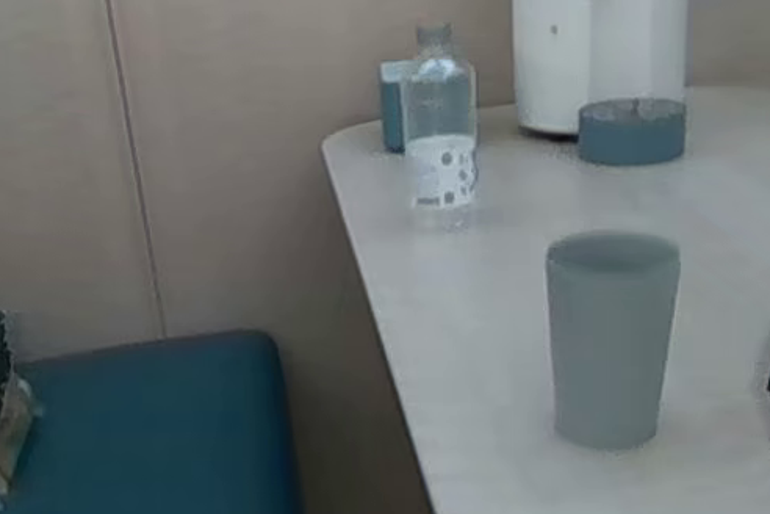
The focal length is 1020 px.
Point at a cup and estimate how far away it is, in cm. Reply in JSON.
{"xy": [609, 268], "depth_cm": 61.0}
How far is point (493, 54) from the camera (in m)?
1.477
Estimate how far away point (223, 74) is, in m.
1.443
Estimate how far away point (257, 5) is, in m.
1.405
